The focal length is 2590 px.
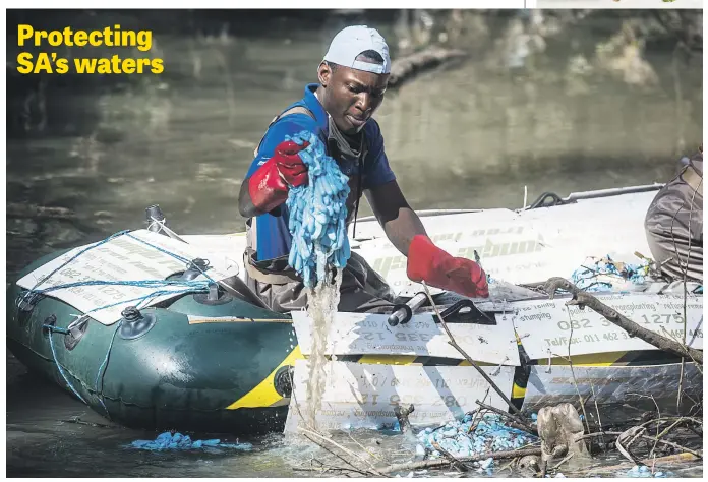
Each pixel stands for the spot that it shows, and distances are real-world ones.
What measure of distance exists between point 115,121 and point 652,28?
696 centimetres

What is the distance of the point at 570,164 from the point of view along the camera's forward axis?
2548cm

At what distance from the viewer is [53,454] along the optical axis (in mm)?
12500

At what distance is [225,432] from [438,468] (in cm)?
124

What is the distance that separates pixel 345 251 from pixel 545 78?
17.4 meters

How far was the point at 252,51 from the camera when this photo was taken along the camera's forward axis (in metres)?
30.7

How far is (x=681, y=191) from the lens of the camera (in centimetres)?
1507

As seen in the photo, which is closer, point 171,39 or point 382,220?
point 382,220

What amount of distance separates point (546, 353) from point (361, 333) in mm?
986

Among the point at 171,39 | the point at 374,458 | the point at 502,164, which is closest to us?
the point at 374,458

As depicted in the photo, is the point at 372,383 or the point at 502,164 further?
the point at 502,164

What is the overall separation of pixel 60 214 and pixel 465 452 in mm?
9312

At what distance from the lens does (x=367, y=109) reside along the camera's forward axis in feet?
40.8

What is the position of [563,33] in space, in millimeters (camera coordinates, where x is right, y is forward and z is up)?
(2480, 30703, 2468)

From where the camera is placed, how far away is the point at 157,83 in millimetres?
28719

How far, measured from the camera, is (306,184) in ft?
37.4

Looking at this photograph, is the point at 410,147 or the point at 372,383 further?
the point at 410,147

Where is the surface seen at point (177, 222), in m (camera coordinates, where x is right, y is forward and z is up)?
(-1.46, 21.41, 0.16)

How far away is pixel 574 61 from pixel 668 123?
2471 millimetres

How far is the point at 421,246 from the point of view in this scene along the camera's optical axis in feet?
42.0

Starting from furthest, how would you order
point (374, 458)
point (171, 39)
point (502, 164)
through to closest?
point (171, 39), point (502, 164), point (374, 458)

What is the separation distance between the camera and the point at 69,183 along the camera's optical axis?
22562mm

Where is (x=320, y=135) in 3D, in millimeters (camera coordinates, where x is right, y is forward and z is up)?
(-158, 12359, 503)
